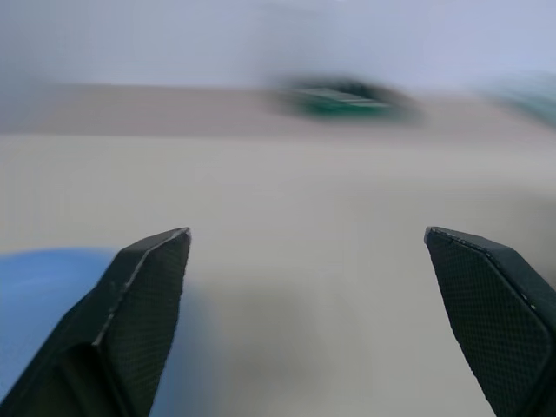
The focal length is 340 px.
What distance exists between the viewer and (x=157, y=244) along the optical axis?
7.9cm

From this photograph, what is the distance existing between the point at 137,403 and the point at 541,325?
75 millimetres

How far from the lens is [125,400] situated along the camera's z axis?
62 mm

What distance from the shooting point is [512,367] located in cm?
6.4

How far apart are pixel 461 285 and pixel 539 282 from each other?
1.7cm

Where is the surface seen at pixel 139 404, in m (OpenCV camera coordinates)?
(-0.027, 0.038, 0.065)

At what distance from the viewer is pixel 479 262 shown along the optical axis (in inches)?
2.91

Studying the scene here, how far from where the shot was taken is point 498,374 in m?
0.067

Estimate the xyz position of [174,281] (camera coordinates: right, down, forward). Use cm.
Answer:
(-2.6, 1.8, 8.7)

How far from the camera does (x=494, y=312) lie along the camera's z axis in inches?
2.71

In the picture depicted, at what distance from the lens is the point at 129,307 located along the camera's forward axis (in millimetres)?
63

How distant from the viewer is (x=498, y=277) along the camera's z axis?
69mm

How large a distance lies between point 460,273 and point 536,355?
0.081 feet

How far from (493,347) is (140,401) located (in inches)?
2.79

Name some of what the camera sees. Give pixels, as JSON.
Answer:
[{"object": "blue plate", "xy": [43, 296]}]
